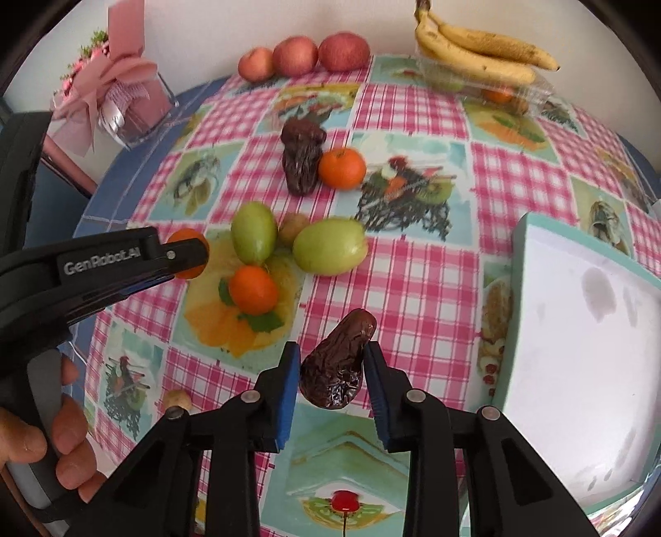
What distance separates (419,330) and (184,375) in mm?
194

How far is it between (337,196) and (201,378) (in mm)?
193

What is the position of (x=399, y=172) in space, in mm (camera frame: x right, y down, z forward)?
(62, -100, 205)

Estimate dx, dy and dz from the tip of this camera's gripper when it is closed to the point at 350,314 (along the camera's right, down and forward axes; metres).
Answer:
(0.010, -0.020, 0.003)

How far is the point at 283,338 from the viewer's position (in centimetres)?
17.9

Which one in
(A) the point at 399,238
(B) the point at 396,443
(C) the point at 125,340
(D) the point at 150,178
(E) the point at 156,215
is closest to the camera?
(B) the point at 396,443

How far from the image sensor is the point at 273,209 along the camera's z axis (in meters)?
0.218

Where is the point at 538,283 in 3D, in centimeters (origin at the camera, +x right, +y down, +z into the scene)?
(16.3, 0.0, 14.8)

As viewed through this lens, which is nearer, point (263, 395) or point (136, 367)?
point (263, 395)

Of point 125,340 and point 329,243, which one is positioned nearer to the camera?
point 329,243

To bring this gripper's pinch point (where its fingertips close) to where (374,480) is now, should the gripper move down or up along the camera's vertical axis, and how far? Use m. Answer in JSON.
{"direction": "down", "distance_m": 0.098}

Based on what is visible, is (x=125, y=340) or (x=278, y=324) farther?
(x=125, y=340)

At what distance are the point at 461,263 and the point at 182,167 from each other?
35.1 cm

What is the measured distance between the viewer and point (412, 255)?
0.589 feet

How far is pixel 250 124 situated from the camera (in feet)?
0.886

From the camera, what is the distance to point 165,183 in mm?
277

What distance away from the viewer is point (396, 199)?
0.648 feet

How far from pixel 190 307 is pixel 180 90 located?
23.90 inches

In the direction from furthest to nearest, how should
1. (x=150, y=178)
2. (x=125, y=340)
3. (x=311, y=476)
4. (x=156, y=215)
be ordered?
(x=150, y=178)
(x=156, y=215)
(x=125, y=340)
(x=311, y=476)

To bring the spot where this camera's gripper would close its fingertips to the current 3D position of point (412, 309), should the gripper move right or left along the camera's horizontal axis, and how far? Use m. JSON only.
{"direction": "right", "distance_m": 0.056}

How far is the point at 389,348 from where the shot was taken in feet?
0.534

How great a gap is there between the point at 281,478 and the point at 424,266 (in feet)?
0.621

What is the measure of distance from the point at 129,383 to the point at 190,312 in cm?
12.1

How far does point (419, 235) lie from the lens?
183 millimetres

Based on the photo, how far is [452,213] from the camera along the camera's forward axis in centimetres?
18.4

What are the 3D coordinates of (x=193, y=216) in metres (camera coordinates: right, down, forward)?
(-0.147, -0.073, 0.239)

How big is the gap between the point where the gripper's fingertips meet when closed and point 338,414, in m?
0.057
